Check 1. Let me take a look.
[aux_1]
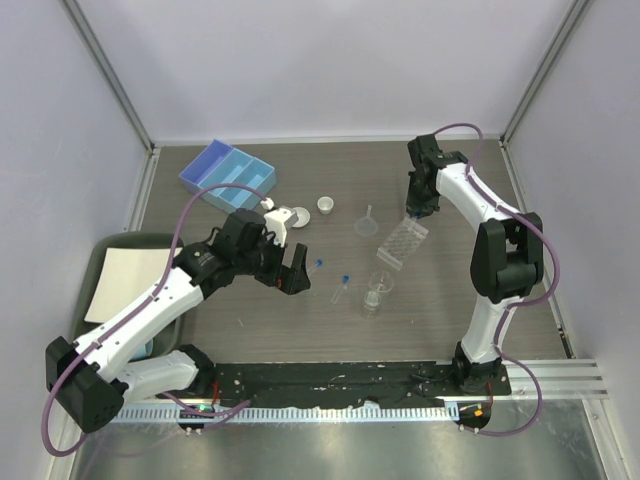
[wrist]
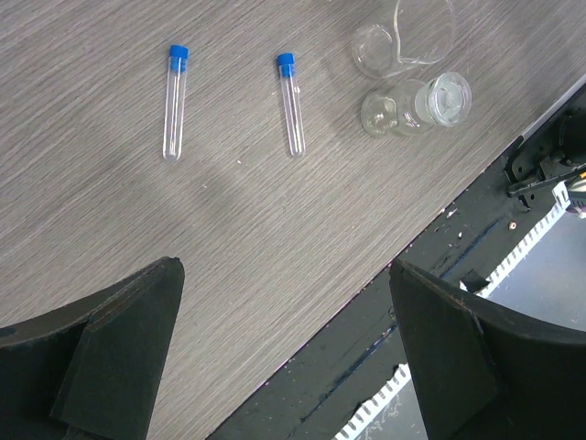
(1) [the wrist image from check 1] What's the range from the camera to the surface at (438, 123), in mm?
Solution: 262
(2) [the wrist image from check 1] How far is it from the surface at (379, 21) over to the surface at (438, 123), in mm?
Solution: 132
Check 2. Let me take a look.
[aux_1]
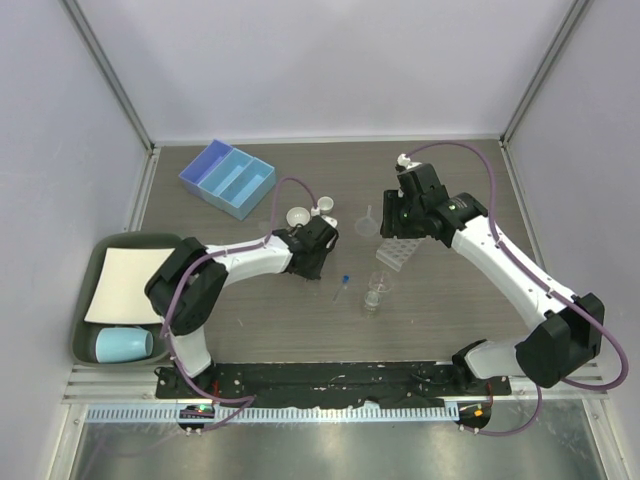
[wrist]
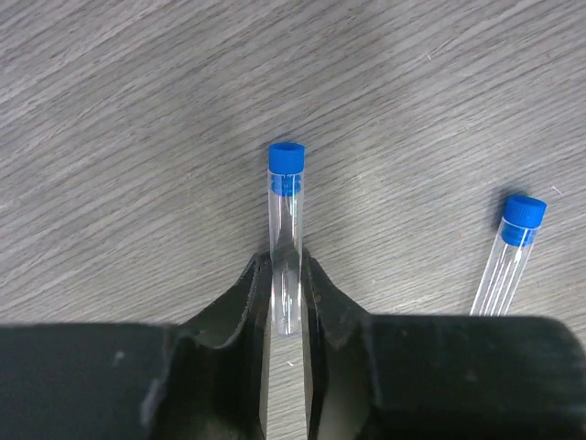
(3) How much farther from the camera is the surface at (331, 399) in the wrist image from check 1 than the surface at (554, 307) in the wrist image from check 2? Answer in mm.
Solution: 202
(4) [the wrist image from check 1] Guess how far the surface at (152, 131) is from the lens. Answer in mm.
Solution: 271
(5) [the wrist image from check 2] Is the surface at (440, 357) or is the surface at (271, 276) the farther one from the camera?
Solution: surface at (271, 276)
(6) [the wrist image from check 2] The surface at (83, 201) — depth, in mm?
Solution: 142
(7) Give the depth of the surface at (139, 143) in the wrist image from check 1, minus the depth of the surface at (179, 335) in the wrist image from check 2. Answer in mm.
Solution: 233
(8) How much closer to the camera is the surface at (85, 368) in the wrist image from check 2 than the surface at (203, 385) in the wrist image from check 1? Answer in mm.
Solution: 282
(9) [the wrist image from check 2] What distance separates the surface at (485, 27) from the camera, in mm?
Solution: 114
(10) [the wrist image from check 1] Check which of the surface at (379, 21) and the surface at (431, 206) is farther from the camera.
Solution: surface at (431, 206)
